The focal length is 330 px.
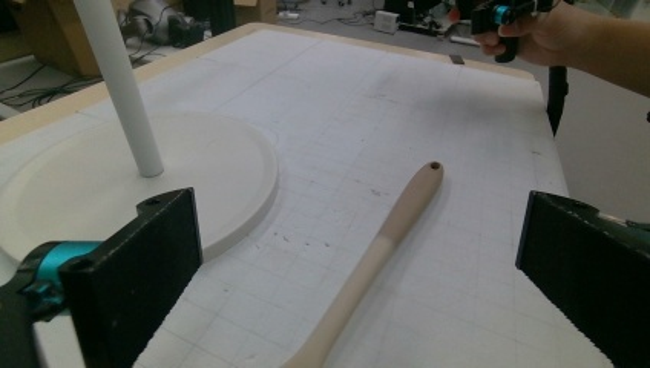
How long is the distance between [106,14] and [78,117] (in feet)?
0.68

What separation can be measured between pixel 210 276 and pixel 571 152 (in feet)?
5.99

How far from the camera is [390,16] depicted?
282.8cm

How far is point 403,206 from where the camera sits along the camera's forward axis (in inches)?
10.31

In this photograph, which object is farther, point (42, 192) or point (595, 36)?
point (595, 36)

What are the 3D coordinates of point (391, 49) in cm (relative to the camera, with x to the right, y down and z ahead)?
(12.4, -25.1, 61.9)

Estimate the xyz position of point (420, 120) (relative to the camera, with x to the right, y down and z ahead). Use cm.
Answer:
(11.5, -7.7, 40.0)

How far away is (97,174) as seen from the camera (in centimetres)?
26.7

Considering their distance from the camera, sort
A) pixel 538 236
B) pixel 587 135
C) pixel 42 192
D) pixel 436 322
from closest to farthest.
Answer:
1. pixel 538 236
2. pixel 436 322
3. pixel 42 192
4. pixel 587 135

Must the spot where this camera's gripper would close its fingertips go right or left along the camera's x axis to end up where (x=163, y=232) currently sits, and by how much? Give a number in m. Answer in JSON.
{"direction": "left", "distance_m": 0.047}

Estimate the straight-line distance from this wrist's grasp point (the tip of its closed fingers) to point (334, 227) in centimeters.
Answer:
14.4

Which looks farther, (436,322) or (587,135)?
(587,135)

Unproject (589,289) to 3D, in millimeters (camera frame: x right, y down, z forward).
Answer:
(57, 23, 72)

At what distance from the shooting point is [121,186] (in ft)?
0.85

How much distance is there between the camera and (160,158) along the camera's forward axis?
0.27 meters

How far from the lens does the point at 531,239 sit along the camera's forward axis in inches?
3.52

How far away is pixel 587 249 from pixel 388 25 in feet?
10.39

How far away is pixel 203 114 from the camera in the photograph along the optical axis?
35.8 cm

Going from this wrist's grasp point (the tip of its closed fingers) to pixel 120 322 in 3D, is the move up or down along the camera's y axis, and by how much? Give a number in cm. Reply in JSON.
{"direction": "down", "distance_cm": 1.9}

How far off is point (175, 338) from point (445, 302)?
0.16m

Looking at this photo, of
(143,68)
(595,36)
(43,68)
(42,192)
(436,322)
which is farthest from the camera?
(43,68)

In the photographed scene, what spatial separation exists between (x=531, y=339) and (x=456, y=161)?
0.600 ft

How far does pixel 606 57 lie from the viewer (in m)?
0.38

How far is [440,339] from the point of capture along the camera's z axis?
0.19 meters

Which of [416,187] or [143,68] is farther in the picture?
[143,68]

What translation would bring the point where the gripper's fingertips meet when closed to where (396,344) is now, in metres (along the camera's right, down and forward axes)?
(0.031, 0.083, 0.075)

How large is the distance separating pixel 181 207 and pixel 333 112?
33.4cm
